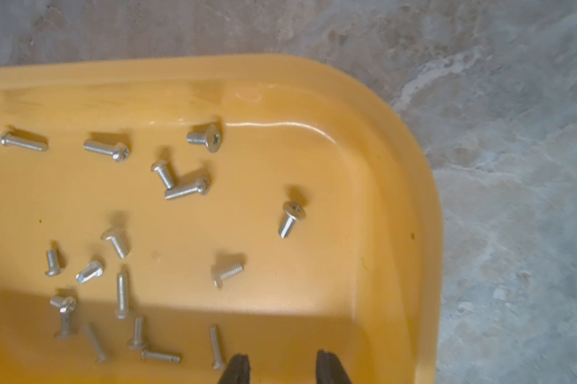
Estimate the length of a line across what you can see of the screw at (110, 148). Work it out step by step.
Physical size ≈ 2.3 cm
Edge pixels: (88, 140), (128, 156)
Apparent size = √((128 - 88)² + (156 - 140)²) = 43 px
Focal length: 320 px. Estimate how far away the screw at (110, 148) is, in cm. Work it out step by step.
Depth = focal length × physical size / apparent size = 320 × 2.3 / 43 = 17.1 cm
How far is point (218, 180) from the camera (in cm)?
15.9
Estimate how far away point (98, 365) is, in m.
0.193
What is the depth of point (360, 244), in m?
0.155
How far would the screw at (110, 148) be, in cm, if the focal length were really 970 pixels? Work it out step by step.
Depth = focal length × physical size / apparent size = 970 × 2.3 / 43 = 51.9 cm
